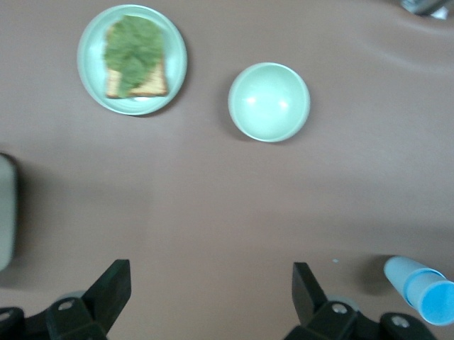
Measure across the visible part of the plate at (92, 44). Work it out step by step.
Physical size ~ 20.5 cm
Endpoints: (77, 60), (186, 60)
Size in pixels = 186 - 77 = 109 px
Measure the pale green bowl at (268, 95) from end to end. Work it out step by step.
Physical size ~ 14.0 cm
Endpoints: (228, 102), (309, 102)
Size in pixels = 309 - 228 = 81 px
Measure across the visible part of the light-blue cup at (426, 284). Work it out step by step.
Physical size ~ 7.5 cm
Endpoints: (408, 303), (439, 272)
Size in pixels = sqrt((439 - 408)**2 + (303 - 272)**2) = 44 px
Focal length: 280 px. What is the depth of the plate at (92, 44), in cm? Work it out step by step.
Depth = focal length * physical size / size in pixels = 280 * 20.5 / 109 = 52.7 cm
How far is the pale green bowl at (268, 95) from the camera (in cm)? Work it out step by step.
Depth = focal length * physical size / size in pixels = 280 * 14.0 / 81 = 48.4 cm
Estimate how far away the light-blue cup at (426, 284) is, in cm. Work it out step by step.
Depth = focal length * physical size / size in pixels = 280 * 7.5 / 44 = 47.7 cm
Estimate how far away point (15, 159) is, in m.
0.557
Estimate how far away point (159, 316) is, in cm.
57.9
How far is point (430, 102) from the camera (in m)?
0.521
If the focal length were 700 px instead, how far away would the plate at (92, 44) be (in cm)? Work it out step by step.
Depth = focal length * physical size / size in pixels = 700 * 20.5 / 109 = 131.7 cm
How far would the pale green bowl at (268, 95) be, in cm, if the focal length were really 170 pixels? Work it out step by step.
Depth = focal length * physical size / size in pixels = 170 * 14.0 / 81 = 29.4 cm
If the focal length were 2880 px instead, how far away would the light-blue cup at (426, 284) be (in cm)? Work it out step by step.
Depth = focal length * physical size / size in pixels = 2880 * 7.5 / 44 = 490.9 cm
